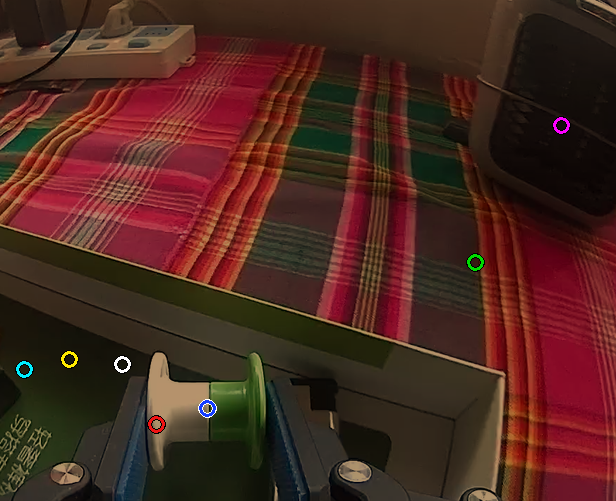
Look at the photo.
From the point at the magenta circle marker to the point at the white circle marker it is 253 mm.
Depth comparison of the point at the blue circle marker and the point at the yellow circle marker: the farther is the point at the yellow circle marker.
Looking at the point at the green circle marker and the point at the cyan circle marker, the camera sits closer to the point at the cyan circle marker.
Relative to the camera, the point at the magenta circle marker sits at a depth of 211 mm.
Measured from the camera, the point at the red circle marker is 97 mm away.
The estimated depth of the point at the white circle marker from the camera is 146 mm.
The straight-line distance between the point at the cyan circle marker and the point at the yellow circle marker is 20 mm.
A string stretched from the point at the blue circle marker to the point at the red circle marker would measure 14 mm.
